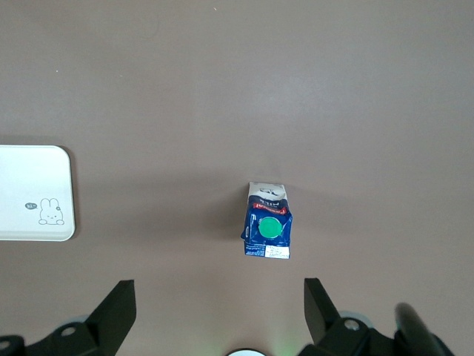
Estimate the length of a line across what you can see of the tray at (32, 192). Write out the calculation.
Actual size ≈ 22.1 cm
Edge pixels: (37, 145), (37, 240)
Size in the image = 240 - 145 = 95 px
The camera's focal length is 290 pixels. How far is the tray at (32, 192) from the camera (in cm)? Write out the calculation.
Depth = focal length * actual size / size in the image = 290 * 22.1 / 95 = 67.5 cm
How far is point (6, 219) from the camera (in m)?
0.66
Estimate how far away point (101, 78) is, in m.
0.60
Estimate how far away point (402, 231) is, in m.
0.64
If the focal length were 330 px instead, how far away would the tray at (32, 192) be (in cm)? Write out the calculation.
Depth = focal length * actual size / size in the image = 330 * 22.1 / 95 = 76.8 cm
